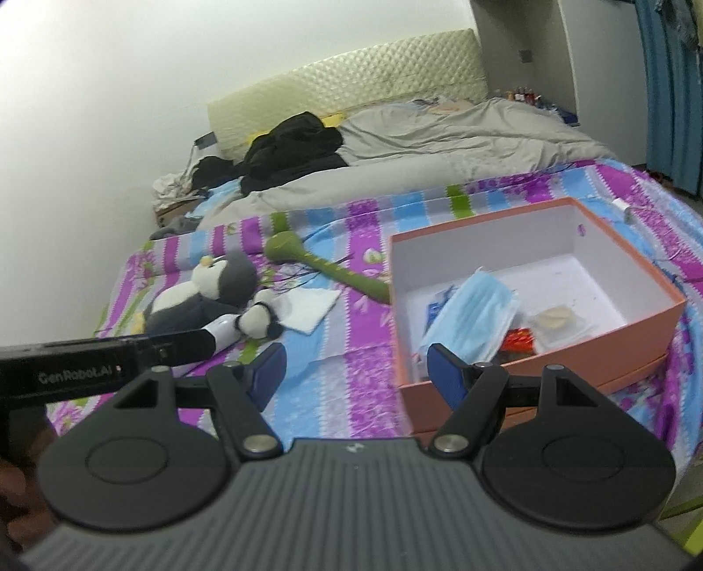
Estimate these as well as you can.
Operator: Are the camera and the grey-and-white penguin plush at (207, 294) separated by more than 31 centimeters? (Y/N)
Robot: Y
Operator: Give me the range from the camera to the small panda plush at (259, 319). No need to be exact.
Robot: approx. 56 centimeters
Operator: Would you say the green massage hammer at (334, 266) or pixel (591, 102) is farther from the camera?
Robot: pixel (591, 102)
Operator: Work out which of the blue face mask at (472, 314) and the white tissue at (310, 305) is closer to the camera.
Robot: the blue face mask
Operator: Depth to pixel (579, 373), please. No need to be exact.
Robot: approx. 26 centimeters
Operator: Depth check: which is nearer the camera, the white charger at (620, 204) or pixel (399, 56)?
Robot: the white charger at (620, 204)
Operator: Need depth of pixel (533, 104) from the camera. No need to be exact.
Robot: approx. 160 centimeters
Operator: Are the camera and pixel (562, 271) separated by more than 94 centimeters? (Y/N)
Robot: N
